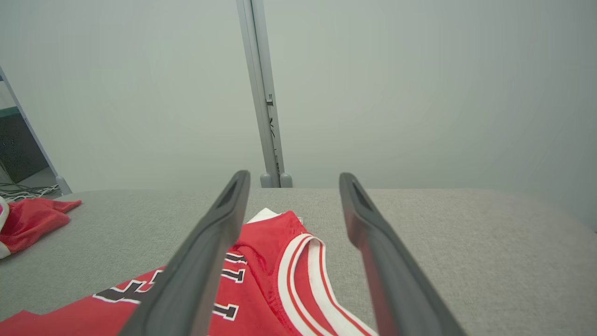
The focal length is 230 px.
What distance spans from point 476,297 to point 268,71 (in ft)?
2.08

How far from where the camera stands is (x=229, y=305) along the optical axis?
20.8cm

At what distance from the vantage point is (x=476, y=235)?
0.29 metres

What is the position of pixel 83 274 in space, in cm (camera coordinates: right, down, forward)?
(-28.0, 14.2, 28.5)

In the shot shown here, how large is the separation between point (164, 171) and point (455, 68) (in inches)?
38.40

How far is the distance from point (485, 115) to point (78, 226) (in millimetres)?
944

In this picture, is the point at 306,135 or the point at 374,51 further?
the point at 306,135

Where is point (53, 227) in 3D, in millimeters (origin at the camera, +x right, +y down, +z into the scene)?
(-433, 111, 384)

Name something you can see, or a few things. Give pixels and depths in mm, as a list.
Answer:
- jersey (261, 261): 245 mm

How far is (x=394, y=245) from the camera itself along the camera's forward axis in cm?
7.0

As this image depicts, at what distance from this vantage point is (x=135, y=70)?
697 millimetres

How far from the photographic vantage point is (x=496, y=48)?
522mm

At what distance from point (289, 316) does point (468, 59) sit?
67.5 centimetres

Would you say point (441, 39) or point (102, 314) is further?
point (441, 39)

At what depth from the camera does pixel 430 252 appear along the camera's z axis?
27.1cm

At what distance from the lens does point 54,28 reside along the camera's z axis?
0.68 metres

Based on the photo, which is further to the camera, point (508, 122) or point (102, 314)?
point (508, 122)

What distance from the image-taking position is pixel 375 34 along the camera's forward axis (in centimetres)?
55.7
